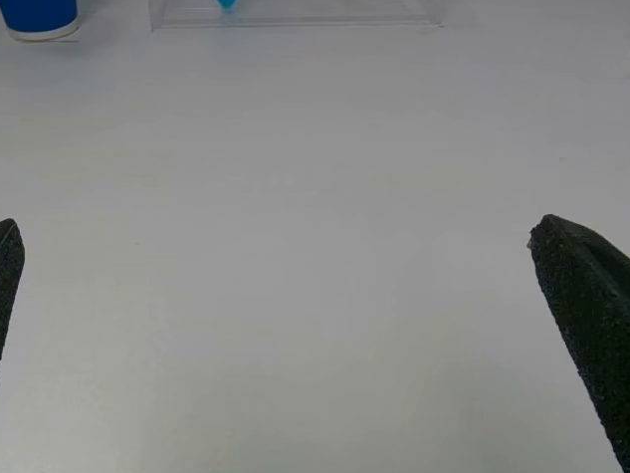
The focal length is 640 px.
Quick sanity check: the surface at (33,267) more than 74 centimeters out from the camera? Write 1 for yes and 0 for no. 0
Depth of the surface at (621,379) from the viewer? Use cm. About 9.9 centimeters.
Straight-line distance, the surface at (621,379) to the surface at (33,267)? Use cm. About 27.4 centimeters.
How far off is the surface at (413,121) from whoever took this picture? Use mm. About 421 millimeters.
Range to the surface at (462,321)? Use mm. About 291 millimeters.
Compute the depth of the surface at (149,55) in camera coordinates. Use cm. About 48.2 centimeters.
